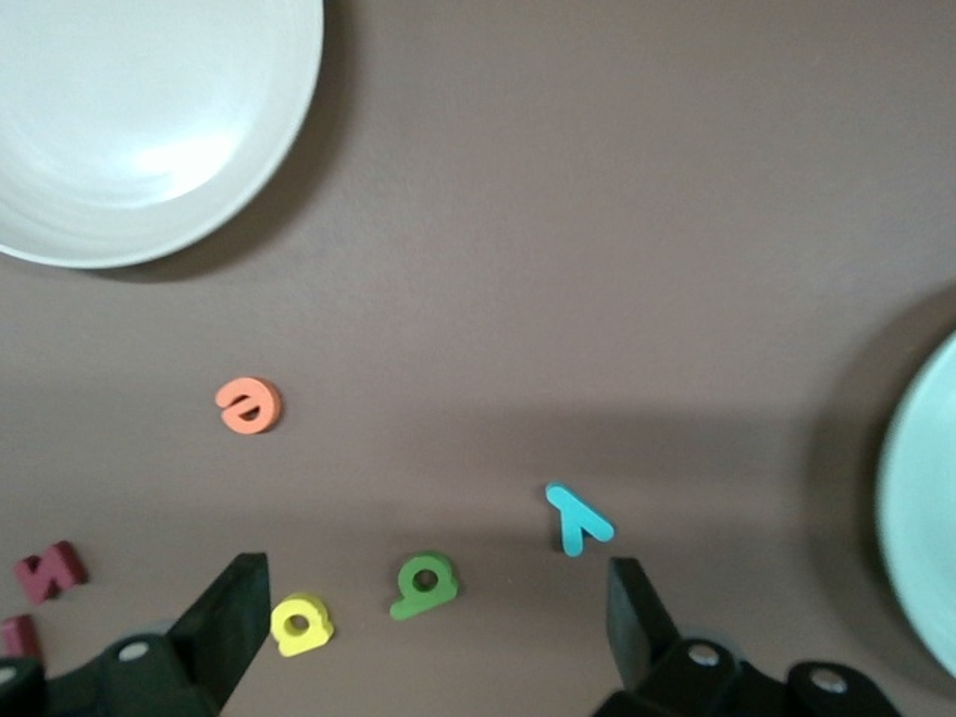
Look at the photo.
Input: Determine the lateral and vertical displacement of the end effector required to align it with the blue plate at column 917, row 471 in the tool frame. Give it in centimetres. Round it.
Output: right: 20 cm, up: 0 cm
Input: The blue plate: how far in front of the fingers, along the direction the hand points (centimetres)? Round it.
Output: 8 cm
